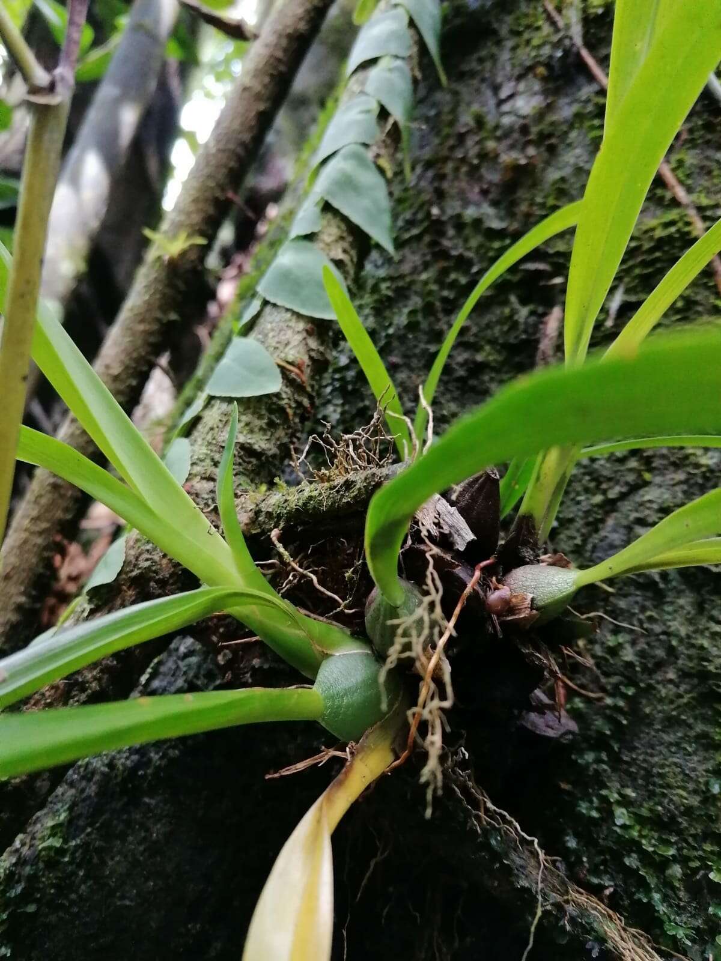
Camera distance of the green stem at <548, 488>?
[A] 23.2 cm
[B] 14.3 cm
[A] 23.2 cm

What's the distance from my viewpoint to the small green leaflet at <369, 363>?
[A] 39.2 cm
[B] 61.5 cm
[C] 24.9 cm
[C] 24.9 cm

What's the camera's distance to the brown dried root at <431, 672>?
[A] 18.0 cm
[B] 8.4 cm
[A] 18.0 cm

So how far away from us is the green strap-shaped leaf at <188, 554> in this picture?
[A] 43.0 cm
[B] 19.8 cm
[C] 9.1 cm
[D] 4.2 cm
[B] 19.8 cm

